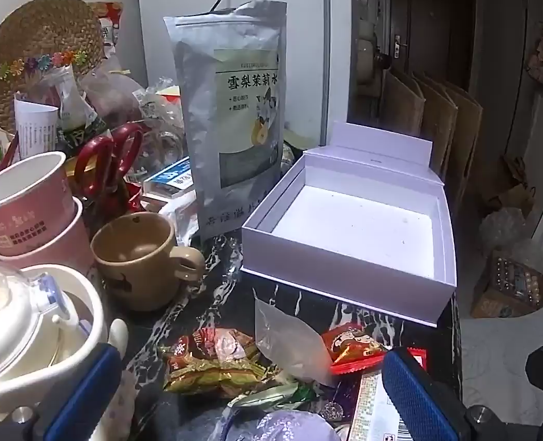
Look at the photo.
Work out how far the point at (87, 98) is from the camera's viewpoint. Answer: approximately 45.4 cm
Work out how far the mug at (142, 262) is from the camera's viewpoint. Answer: approximately 25.7 cm
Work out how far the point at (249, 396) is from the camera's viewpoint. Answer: approximately 20.2 cm
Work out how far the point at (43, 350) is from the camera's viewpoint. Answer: approximately 11.4 cm
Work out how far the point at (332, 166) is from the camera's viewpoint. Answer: approximately 48.2 cm
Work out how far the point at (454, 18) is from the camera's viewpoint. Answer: approximately 240.0 cm
